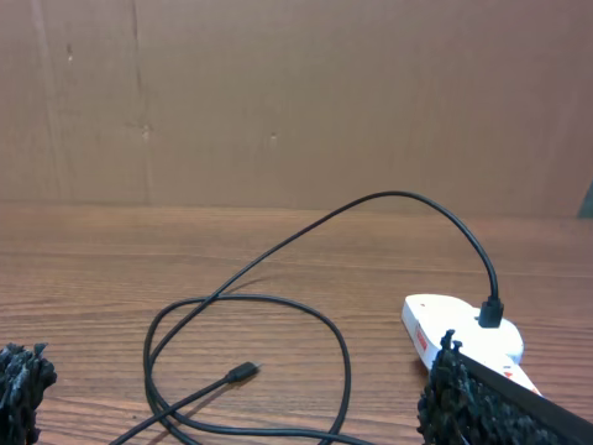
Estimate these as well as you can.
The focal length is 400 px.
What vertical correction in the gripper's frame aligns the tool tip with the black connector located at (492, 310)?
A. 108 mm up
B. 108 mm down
B
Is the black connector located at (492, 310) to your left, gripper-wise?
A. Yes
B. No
B
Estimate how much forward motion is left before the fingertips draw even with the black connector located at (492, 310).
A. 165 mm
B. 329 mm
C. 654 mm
A
